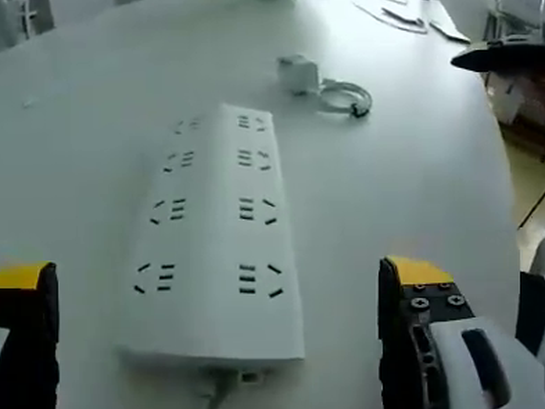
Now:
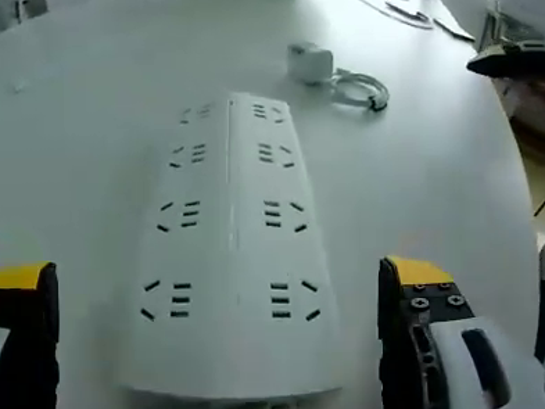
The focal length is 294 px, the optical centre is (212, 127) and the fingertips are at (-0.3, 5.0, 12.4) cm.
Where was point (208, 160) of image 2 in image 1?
[195, 164]
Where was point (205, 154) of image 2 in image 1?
[193, 160]
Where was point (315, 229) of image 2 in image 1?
[285, 223]
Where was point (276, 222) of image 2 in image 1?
[249, 216]
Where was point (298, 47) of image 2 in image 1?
[286, 60]
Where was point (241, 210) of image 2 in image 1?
[220, 205]
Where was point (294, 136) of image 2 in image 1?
[274, 143]
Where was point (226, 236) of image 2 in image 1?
[206, 227]
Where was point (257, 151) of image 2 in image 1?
[237, 157]
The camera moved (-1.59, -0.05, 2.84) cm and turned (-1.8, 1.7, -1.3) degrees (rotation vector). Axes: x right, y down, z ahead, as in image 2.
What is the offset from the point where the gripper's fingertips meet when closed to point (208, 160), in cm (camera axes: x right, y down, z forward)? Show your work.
Same point in image 1: (195, 164)
Lens distortion: small
Corrected for the turn = (195, 164) rotated by (1.8, -1.7, 1.3) degrees = (186, 154)
Parallax in x = 186 - 208 = -22 px
Pixels from centre = 186 - 212 = -26 px
Depth = (focal length * move right - pixels from centre * move ahead) / parallax = (294 * (-1.59) - (-26) * 2.84) / (-22) = (-467.46 - (-73.84)) / (-22) = -393.62 / (-22) = 17.9 cm
Right of the camera = (x - centre x) * depth / focal length = (208 - 212) * 17.9 / 294 = -0.2 cm
Down from the camera = (y - centre y) * depth / focal length = (160 - 127) * 17.9 / 294 = 2.0 cm
Offset = (right, down, depth) - fingertips = (-0.2, 2.0, 17.9) - (-0.3, 5.0, 12.4) = (0.1, -3.0, 5.5) cm
Is that point where the fingertips would close? no
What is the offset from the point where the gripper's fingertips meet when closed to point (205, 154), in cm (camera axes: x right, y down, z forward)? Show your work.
Same point in image 1: (193, 160)
Lens distortion: small
Corrected for the turn = (193, 160) rotated by (1.8, -1.7, 1.3) degrees = (184, 150)
Parallax in x = 184 - 205 = -21 px
Pixels from centre = 184 - 212 = -28 px
Depth = (focal length * move right - pixels from centre * move ahead) / parallax = (294 * (-1.59) - (-28) * 2.84) / (-21) = (-467.46 - (-79.52)) / (-21) = -387.94 / (-21) = 18.5 cm
Right of the camera = (x - centre x) * depth / focal length = (205 - 212) * 18.5 / 294 = -0.4 cm
Down from the camera = (y - centre y) * depth / focal length = (154 - 127) * 18.5 / 294 = 1.7 cm
Offset = (right, down, depth) - fingertips = (-0.4, 1.7, 18.5) - (-0.3, 5.0, 12.4) = (-0.1, -3.3, 6.1) cm
Is that point where the fingertips would close? no
